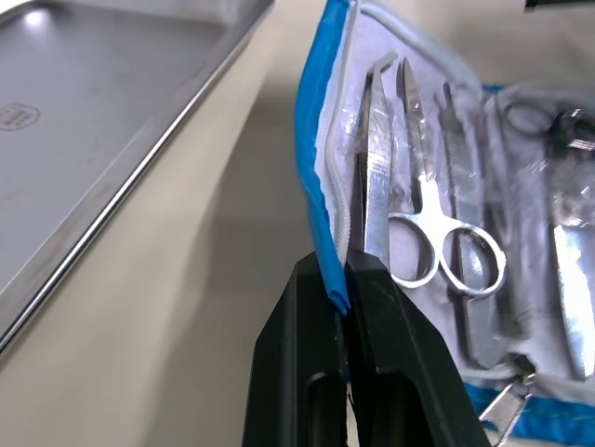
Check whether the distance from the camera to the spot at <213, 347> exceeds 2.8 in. Yes
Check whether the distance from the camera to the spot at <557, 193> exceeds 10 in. No
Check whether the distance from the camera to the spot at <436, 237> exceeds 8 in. No
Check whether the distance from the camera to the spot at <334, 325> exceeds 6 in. No
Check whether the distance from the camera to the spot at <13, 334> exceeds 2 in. Yes
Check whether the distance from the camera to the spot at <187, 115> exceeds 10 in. No
